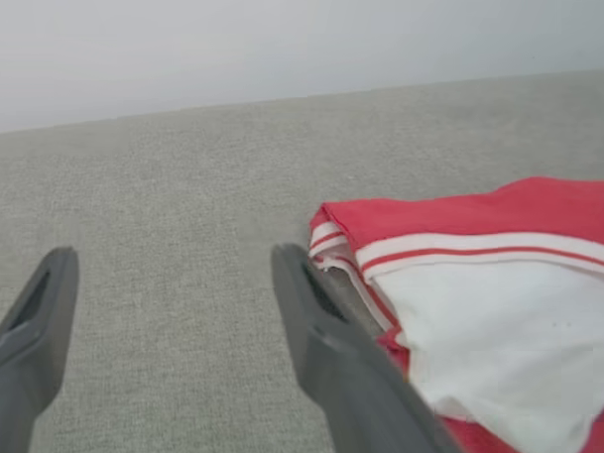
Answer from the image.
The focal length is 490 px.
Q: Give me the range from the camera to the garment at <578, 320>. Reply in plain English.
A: Looks like 8.8 inches.
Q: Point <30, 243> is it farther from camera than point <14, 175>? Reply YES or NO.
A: NO
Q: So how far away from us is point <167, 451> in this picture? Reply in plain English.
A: About 7.5 inches from the camera.
